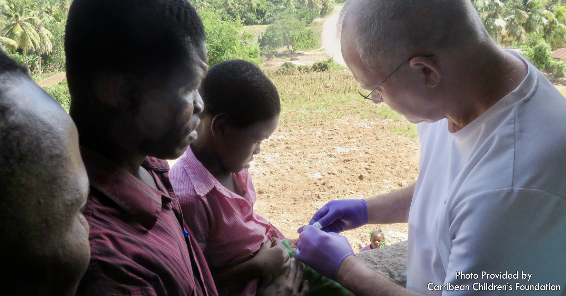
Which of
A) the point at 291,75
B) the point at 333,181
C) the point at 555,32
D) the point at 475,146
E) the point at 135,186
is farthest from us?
the point at 555,32

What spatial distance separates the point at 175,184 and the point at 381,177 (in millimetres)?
4798

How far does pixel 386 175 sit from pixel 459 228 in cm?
476

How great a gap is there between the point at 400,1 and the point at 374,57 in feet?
0.58

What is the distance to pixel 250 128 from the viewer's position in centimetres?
129

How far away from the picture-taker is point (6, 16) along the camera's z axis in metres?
13.3

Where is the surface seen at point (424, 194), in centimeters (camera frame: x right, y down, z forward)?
(51, 17, 133)

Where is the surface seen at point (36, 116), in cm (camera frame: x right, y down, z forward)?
(-18, -2, 27)

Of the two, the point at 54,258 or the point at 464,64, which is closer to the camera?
the point at 54,258

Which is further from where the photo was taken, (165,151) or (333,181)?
(333,181)

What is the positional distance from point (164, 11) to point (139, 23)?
0.19ft

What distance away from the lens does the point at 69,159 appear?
0.96ft

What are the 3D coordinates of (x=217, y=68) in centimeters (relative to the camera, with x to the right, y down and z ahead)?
(-23, -28, 129)

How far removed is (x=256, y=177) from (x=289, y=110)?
3.05 m

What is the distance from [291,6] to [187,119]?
13154 millimetres

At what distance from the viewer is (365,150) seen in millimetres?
6395

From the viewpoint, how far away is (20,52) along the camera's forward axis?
14273 millimetres

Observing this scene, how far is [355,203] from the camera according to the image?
179 cm

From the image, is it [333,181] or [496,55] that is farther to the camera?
[333,181]

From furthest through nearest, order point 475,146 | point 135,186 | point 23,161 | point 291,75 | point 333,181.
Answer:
point 291,75
point 333,181
point 475,146
point 135,186
point 23,161

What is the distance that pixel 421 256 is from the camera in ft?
4.21

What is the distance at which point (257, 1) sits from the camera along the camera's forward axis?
11.4m

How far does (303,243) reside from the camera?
4.99ft
